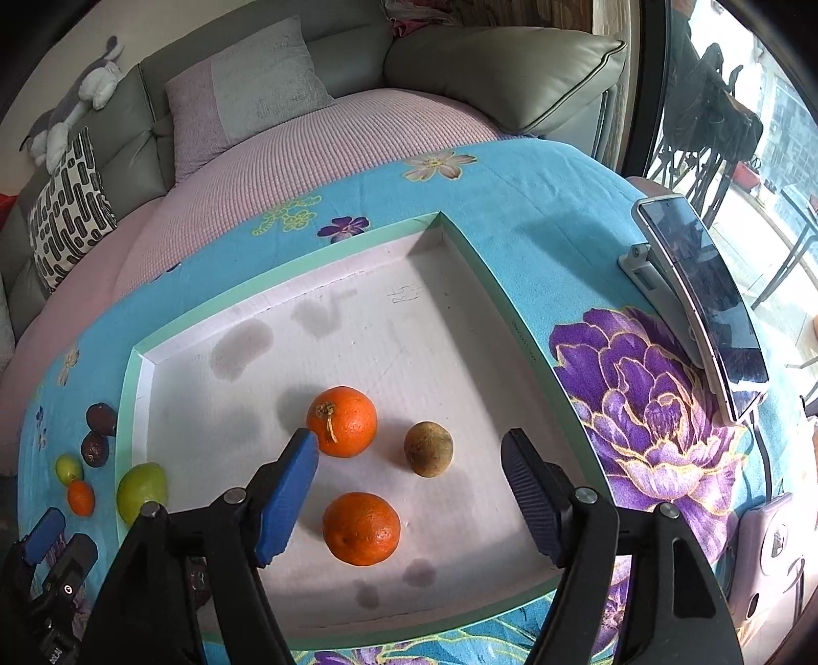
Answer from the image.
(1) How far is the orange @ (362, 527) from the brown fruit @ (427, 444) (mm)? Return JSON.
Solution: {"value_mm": 48}
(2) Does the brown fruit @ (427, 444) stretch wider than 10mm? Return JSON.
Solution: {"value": true}
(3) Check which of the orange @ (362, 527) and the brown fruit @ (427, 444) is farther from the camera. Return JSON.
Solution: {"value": "brown fruit"}
